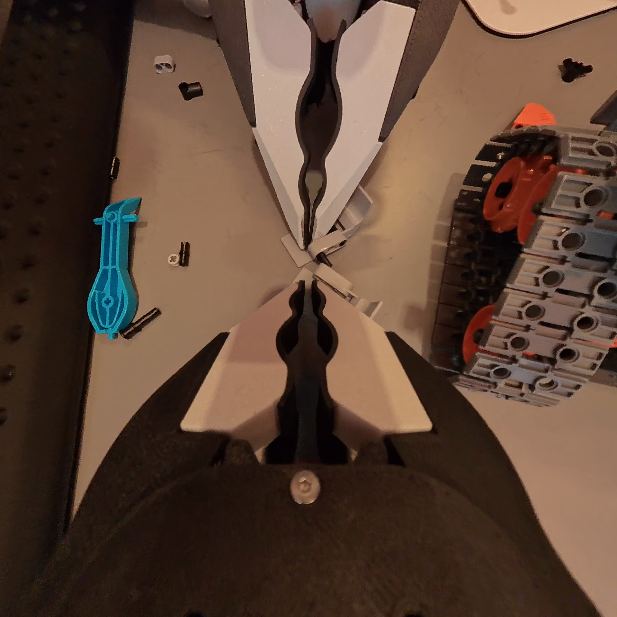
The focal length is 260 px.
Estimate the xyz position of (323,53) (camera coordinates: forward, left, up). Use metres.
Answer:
(0.145, -0.008, 0.143)

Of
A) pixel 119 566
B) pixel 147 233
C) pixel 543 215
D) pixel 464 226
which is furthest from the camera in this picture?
pixel 147 233

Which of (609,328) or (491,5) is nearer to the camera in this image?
(609,328)

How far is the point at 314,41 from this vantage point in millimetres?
99

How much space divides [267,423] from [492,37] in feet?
0.98

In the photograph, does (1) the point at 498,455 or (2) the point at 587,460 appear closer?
(1) the point at 498,455

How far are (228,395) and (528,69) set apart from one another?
0.28 metres

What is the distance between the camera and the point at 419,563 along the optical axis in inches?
1.60

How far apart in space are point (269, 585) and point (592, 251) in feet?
0.39

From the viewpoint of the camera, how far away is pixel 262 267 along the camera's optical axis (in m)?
0.16

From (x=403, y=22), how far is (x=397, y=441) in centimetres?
14.0

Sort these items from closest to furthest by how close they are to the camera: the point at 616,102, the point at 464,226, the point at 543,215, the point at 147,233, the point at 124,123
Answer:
the point at 543,215
the point at 616,102
the point at 464,226
the point at 147,233
the point at 124,123

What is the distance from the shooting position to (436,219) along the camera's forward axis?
161 mm

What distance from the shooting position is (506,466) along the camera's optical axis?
5.7cm

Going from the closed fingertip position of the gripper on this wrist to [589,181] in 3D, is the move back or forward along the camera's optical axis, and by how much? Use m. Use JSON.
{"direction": "back", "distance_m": 0.078}

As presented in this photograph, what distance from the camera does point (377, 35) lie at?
9.7cm

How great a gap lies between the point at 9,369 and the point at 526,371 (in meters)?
0.24

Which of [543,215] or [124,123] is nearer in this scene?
[543,215]

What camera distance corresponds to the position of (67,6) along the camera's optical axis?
0.21 m

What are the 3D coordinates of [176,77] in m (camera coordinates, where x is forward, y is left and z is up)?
(0.209, 0.106, 0.186)

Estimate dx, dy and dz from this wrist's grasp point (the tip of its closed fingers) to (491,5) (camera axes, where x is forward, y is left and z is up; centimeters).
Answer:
(4.1, -13.7, 21.2)

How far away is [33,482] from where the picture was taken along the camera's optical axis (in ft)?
0.42

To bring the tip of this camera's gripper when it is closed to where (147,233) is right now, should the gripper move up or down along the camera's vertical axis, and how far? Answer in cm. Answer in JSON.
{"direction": "up", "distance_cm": 3.6}

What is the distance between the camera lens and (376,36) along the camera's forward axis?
0.319ft

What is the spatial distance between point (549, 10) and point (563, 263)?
0.807 ft

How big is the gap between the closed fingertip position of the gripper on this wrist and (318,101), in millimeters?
142

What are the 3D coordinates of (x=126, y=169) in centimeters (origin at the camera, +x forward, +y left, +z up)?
(19.1, 13.4, 10.2)
